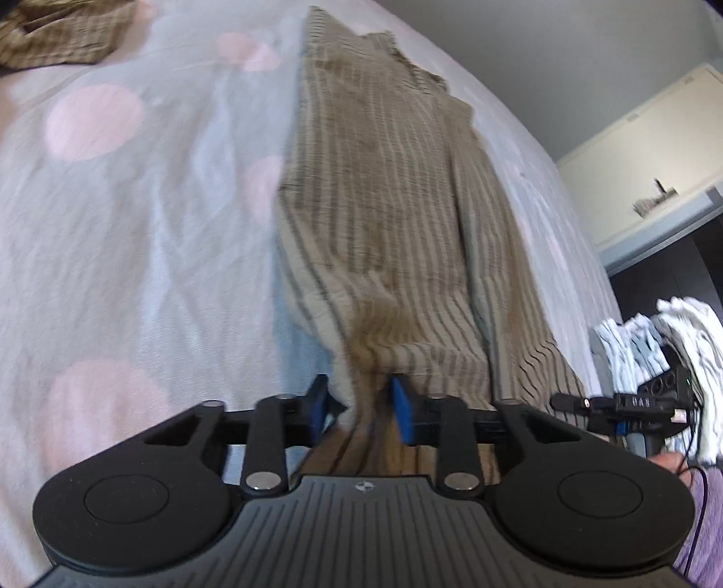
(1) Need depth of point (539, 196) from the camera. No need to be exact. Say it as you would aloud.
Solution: sixty-six centimetres
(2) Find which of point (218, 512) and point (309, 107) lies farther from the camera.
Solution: point (309, 107)
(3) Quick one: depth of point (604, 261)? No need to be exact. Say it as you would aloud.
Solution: one hundred seventy-three centimetres
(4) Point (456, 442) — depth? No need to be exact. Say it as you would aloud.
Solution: seven centimetres
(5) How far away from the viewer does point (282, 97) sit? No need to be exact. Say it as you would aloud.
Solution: twenty-five centimetres
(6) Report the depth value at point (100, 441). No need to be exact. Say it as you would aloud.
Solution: ten centimetres
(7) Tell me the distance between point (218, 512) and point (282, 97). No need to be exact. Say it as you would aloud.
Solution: thirty centimetres
